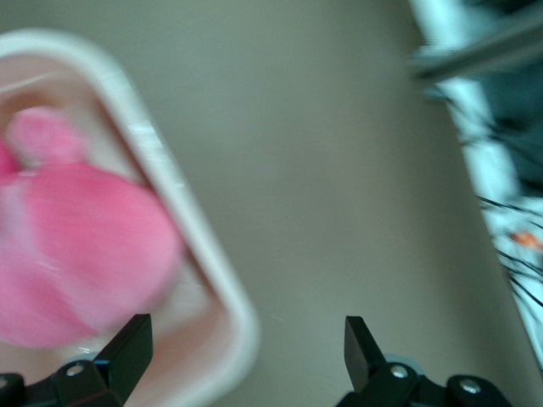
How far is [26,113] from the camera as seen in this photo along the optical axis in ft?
0.99

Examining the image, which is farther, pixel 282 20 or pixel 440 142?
pixel 440 142

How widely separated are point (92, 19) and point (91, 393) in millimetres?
400

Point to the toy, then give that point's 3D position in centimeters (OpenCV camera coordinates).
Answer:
[76, 253], at (-15.7, 3.9, 25.9)

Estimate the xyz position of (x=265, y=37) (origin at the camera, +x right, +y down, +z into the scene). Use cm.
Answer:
(-1.0, -21.3, 41.6)

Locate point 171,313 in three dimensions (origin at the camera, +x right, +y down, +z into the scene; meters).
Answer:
(-0.121, 0.129, 0.388)

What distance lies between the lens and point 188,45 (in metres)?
0.39

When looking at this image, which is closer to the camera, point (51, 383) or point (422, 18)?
point (51, 383)

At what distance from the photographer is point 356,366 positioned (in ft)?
0.42

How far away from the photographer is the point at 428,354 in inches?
21.28

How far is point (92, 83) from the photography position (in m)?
0.31

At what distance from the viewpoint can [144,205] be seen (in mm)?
295

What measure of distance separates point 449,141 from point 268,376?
44.8 cm

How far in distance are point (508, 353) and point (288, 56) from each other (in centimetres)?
64.1

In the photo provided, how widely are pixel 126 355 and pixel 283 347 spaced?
14.85 inches

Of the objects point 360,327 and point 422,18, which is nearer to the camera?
point 360,327

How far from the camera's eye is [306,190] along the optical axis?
452 mm

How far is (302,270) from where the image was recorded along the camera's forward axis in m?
0.46
